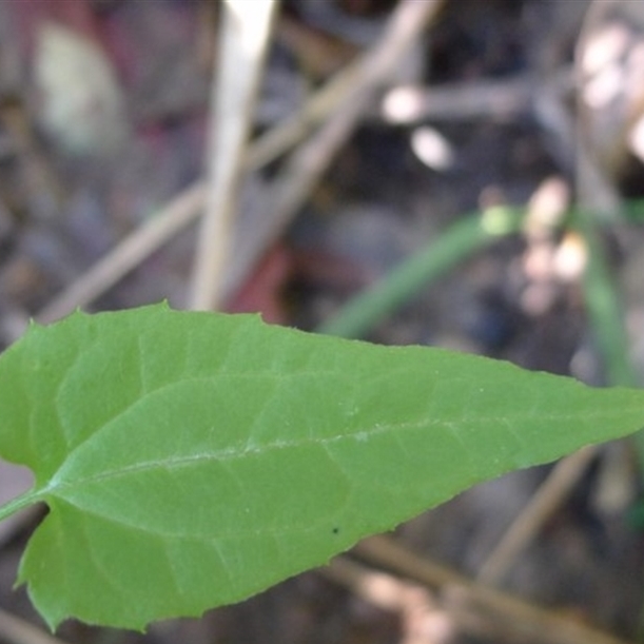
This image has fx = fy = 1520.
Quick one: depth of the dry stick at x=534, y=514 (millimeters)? Roughly 175 mm.
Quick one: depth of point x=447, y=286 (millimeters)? Roughly 183 mm.
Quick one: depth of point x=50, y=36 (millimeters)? Roughly 176 mm.
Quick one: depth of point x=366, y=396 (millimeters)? Roughly 112 mm.
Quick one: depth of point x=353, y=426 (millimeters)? Roughly 112 mm.
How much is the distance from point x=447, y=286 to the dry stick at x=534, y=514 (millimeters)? Roughly 30 mm.
